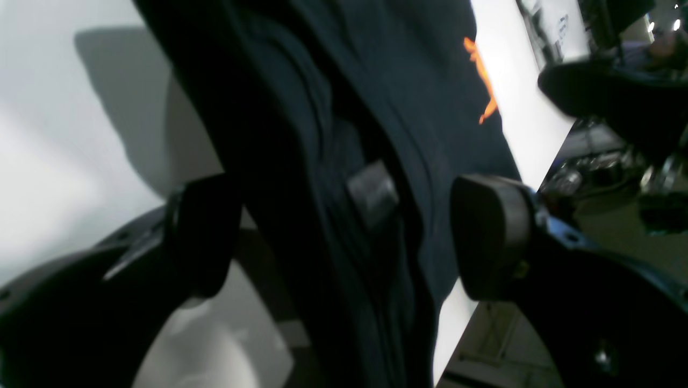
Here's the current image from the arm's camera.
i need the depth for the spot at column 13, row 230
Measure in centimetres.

8.4 centimeters

